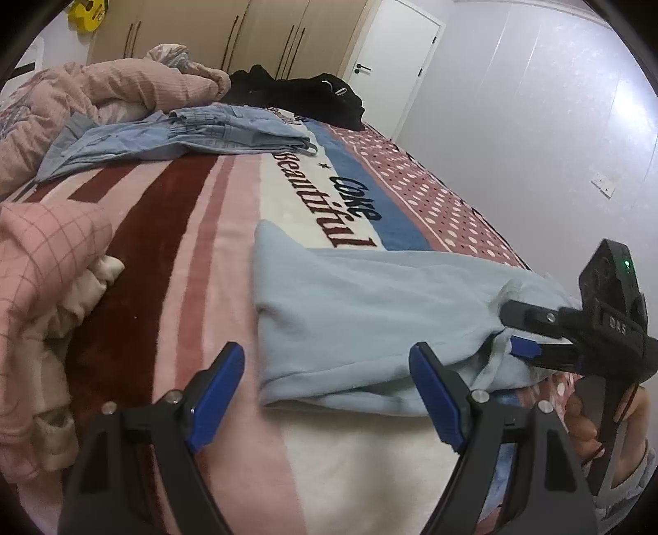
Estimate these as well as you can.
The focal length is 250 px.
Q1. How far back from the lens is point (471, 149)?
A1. 1708 mm

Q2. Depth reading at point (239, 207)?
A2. 264 mm

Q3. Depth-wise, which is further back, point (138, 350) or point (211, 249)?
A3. point (211, 249)

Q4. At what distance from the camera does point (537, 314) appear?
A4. 133 mm

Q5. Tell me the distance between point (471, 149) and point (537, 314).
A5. 2222 mm

